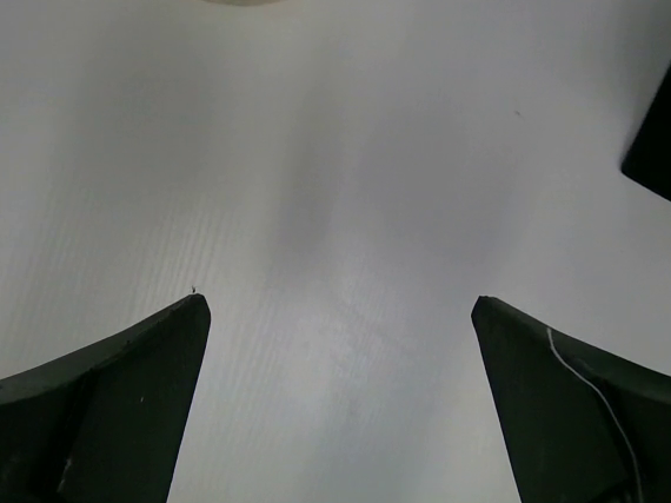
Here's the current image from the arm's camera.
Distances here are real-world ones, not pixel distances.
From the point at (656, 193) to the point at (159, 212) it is 0.35 m.
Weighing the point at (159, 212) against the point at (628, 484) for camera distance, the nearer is the point at (628, 484).
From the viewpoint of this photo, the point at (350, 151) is 0.31 m away.
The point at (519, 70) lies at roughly 0.31 m from the camera.
